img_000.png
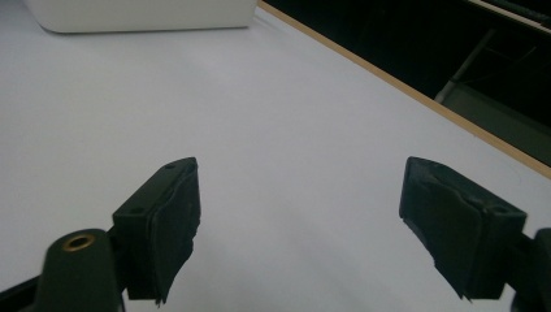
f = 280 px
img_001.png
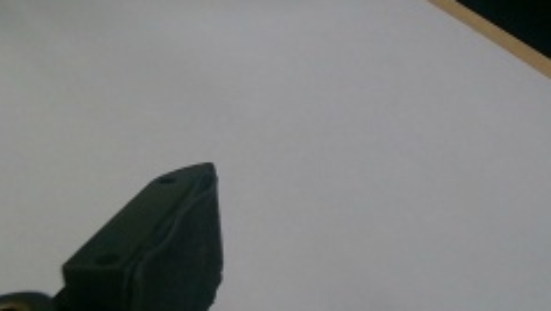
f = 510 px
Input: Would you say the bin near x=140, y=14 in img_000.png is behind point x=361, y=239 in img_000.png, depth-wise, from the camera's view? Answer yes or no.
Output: yes
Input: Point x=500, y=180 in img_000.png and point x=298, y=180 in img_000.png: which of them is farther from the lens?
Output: point x=500, y=180 in img_000.png
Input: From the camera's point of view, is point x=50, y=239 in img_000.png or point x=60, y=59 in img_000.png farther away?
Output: point x=60, y=59 in img_000.png
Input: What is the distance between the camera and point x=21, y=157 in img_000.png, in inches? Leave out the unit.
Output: 6.7
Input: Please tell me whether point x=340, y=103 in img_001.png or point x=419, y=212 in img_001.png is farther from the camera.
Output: point x=340, y=103 in img_001.png
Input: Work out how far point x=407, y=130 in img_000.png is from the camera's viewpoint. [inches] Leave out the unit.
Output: 12.9
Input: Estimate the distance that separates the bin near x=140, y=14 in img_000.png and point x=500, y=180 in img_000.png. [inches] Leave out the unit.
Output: 17.0
